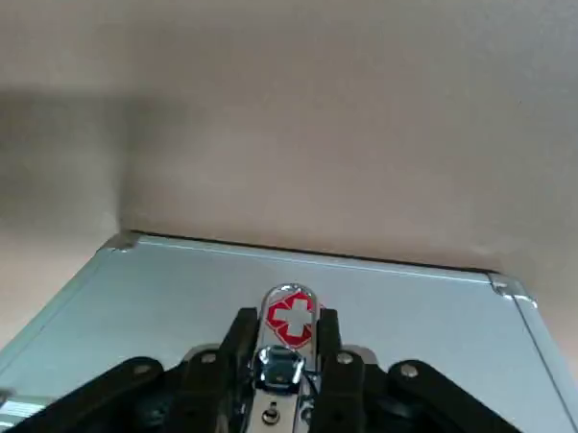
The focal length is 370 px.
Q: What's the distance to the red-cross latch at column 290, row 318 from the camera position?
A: ~16.5 cm
